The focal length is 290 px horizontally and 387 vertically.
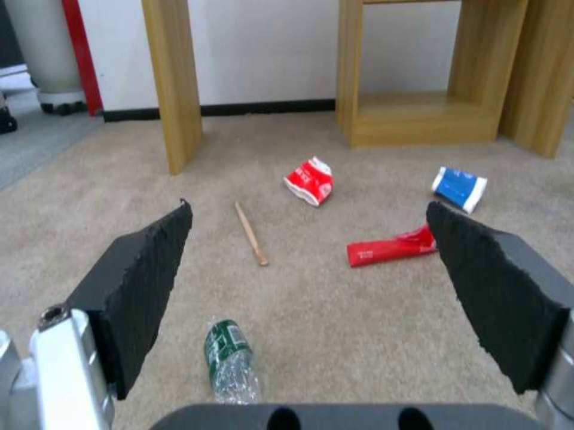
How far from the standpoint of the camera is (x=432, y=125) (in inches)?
44.43

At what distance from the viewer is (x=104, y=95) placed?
59.70 inches

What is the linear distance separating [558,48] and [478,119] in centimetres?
26.7

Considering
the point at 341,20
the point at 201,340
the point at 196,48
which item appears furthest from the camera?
the point at 196,48

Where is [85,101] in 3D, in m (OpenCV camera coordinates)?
(-1.235, -0.514, 1.747)

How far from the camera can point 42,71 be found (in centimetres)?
161.6

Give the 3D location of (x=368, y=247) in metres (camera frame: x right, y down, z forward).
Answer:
(0.176, 0.055, 0.631)

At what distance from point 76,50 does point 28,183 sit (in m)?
0.854

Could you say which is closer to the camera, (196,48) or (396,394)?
(396,394)

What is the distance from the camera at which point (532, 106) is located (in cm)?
106.5

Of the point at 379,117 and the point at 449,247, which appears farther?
the point at 379,117

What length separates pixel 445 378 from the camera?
0.441 metres

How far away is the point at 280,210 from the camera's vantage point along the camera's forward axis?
81.6 centimetres

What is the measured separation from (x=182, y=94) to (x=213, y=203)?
43.0 centimetres

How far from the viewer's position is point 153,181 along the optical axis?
0.983 m

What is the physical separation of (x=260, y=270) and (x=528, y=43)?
1.196 m

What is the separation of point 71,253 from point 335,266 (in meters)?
0.638

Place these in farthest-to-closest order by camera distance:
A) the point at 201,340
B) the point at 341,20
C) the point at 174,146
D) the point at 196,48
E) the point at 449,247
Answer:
the point at 196,48, the point at 341,20, the point at 174,146, the point at 201,340, the point at 449,247

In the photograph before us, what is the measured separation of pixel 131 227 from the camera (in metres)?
0.779

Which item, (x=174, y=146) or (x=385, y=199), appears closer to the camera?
(x=385, y=199)

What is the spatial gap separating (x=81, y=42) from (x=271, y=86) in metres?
1.047

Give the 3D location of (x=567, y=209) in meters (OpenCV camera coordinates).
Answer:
(0.751, -0.008, 0.767)

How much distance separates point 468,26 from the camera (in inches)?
49.60
